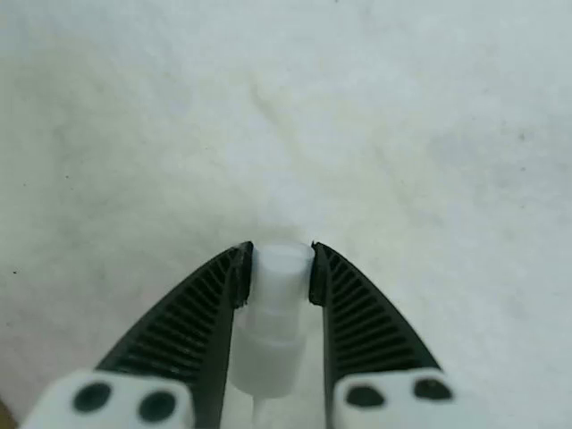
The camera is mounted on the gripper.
What's the distance to point (486, 278) from the camera position, in centimeters?
Answer: Approximately 15.6 cm
What's the distance to point (34, 42) from the camera position, in centimeters?
Answer: Approximately 15.3 cm
What's the distance to point (529, 262) from the camera position, in centimeters?
Answer: Approximately 15.4 cm
What's the distance to point (385, 235) from the camera position, in centimeters?
Answer: Approximately 15.4 cm
What's the distance to point (415, 349) from the camera position, in centimeters?
Answer: Approximately 9.1 cm
What's the distance to point (311, 94) from the camera position, in centimeters?
Answer: Approximately 15.0 cm
